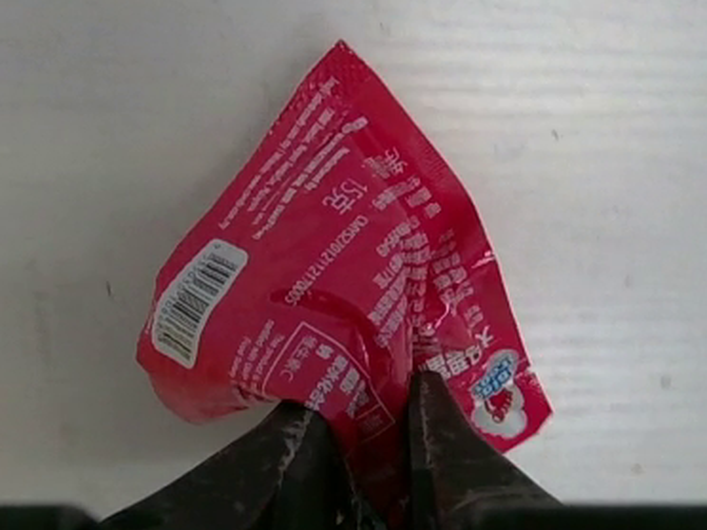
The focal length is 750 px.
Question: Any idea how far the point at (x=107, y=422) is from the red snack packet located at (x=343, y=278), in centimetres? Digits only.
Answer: 7.0

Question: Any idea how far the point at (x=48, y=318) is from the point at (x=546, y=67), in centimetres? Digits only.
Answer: 11.4

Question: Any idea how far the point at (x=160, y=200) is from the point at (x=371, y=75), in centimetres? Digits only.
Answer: 4.9

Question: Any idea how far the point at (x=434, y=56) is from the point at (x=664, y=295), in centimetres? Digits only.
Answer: 7.4

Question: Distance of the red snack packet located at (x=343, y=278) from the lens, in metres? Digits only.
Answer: 0.128

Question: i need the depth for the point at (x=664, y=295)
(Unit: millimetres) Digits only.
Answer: 164

